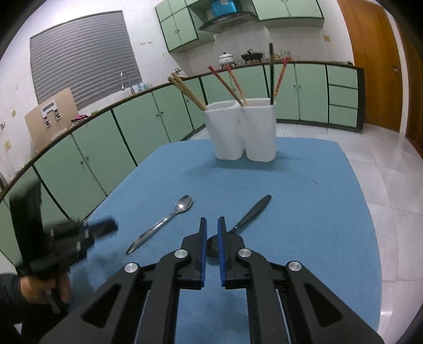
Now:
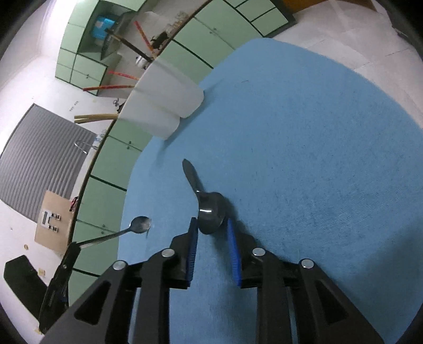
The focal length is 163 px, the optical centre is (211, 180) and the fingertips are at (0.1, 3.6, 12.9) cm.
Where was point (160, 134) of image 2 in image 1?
[220, 153]
